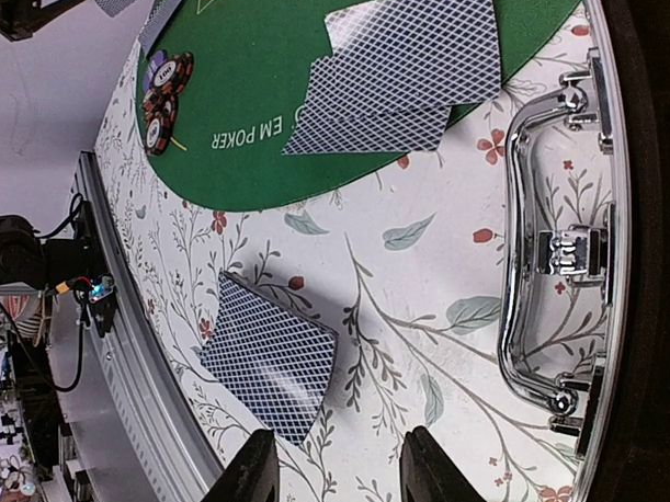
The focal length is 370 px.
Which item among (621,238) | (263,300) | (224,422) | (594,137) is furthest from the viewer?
(224,422)

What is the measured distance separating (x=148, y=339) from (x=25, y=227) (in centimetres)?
21.3

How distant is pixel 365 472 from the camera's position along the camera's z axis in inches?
6.54

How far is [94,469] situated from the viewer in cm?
48.8

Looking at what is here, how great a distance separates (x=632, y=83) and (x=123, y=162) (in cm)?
43.7

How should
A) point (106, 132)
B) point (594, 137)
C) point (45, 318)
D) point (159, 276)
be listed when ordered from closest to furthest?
point (594, 137) < point (159, 276) < point (106, 132) < point (45, 318)

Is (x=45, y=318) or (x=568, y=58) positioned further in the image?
(x=45, y=318)

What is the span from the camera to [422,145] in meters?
0.14

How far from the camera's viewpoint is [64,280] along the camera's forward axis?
0.36m

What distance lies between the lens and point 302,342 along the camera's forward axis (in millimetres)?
165

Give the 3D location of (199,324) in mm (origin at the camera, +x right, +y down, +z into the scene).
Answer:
(-98, 53, 255)

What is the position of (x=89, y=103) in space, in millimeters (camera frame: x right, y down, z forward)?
(-379, -228, 461)

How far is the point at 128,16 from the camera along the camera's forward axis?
1.333ft

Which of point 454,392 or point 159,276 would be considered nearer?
point 454,392

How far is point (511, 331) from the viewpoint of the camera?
4.79 inches

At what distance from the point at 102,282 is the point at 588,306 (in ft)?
1.41

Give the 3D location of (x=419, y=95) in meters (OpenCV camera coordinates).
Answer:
(0.036, -0.066, 0.148)

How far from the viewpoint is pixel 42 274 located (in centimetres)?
33.6

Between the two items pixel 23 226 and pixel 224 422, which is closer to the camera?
pixel 224 422

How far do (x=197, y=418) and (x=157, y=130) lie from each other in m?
0.24

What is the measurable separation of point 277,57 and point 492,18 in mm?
134

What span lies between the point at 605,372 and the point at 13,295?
858mm

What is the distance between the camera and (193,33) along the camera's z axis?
11.18 inches
